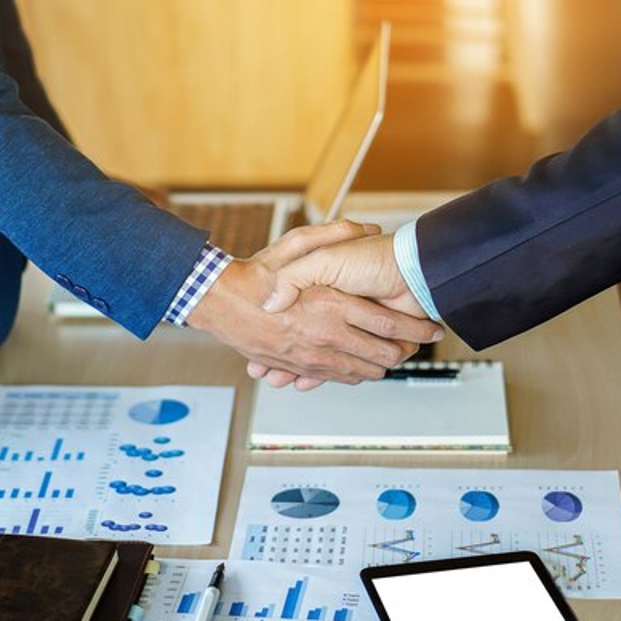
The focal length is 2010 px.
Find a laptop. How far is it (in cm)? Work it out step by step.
Location: (284, 208)
Endpoints: (56, 314), (386, 93)
Apparent size = sqrt((386 - 56)^2 + (314 - 93)^2) = 397 px
Physical size ≈ 37.2 cm
Depth = focal length * physical size / apparent size = 2010 * 37.2 / 397 = 188.3 cm
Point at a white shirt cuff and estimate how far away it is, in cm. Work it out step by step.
Location: (413, 268)
Endpoints: (400, 228), (434, 320)
Apparent size = sqrt((434 - 400)^2 + (320 - 228)^2) = 98 px
Physical size ≈ 7.8 cm
Depth = focal length * physical size / apparent size = 2010 * 7.8 / 98 = 160.0 cm
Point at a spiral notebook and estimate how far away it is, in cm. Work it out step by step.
Location: (389, 413)
Endpoints: (252, 426), (504, 404)
Apparent size = sqrt((504 - 252)^2 + (426 - 404)^2) = 253 px
Physical size ≈ 20.4 cm
Depth = focal length * physical size / apparent size = 2010 * 20.4 / 253 = 162.1 cm
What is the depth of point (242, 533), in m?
1.50
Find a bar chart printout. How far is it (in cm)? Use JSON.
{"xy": [98, 463], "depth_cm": 159.1}
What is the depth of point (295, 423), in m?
1.61
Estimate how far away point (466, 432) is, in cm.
157.6
